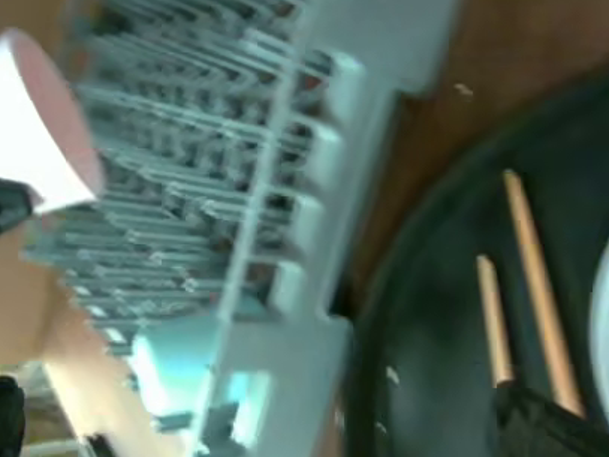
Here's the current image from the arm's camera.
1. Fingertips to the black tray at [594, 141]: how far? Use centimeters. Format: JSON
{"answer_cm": 21.7}
